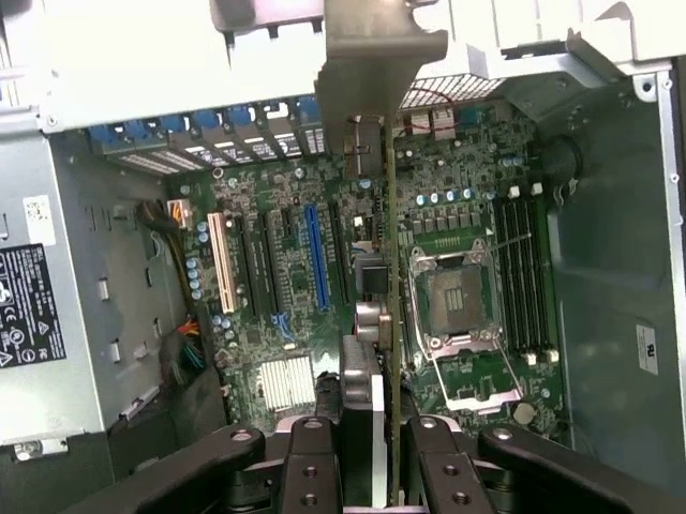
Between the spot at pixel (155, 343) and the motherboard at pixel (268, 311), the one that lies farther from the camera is the motherboard at pixel (268, 311).
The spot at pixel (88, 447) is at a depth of 231 mm.
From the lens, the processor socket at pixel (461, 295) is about 376 mm away.
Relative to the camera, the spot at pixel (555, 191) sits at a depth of 354 mm.
